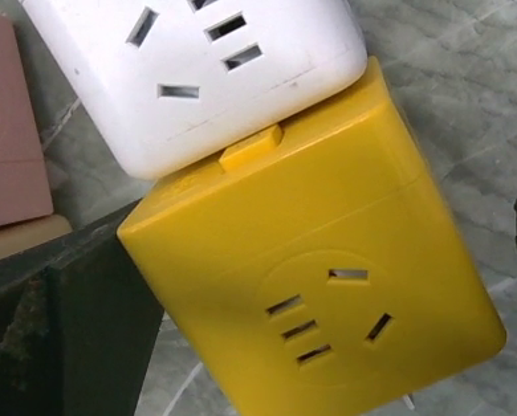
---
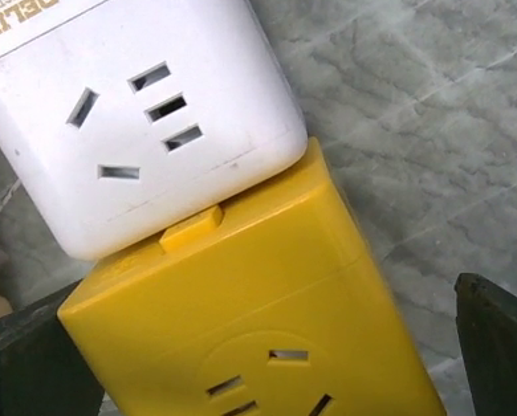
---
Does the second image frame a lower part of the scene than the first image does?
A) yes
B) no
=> B
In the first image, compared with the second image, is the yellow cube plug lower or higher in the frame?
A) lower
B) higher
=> B
